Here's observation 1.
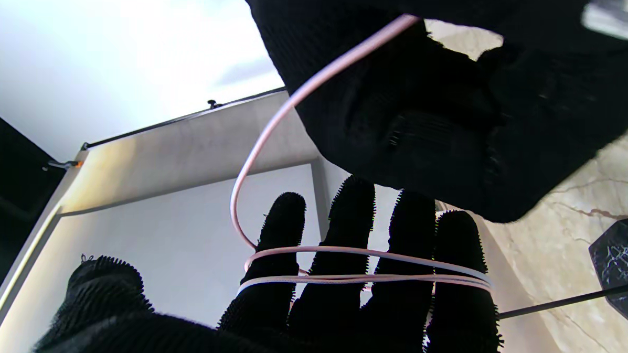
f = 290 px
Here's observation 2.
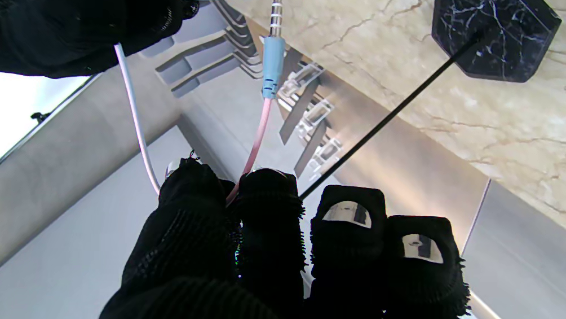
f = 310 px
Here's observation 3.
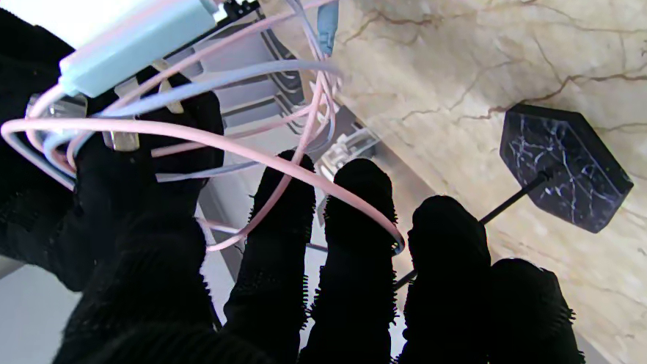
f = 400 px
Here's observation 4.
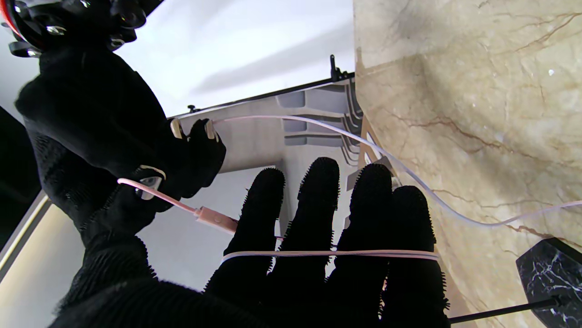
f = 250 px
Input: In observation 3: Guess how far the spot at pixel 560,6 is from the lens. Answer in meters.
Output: 0.20 m.
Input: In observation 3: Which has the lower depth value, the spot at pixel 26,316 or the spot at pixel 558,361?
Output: The spot at pixel 558,361.
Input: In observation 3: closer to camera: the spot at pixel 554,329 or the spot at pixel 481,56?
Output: The spot at pixel 554,329.
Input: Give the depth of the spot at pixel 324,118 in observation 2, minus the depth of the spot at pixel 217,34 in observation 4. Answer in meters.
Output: -0.81 m.
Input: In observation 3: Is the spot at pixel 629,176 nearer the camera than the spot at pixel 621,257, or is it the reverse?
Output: The spot at pixel 629,176.
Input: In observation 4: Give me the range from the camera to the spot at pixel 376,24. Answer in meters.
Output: 0.51 m.
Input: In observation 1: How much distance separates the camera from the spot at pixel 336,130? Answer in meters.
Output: 0.09 m.
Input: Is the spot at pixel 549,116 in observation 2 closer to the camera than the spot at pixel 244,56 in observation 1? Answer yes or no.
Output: Yes.
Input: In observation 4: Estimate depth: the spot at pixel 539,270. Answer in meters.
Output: 0.22 m.
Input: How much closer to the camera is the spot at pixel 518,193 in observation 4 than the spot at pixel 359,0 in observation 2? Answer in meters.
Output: 0.12 m.
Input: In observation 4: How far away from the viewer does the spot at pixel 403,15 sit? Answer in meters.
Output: 0.39 m.
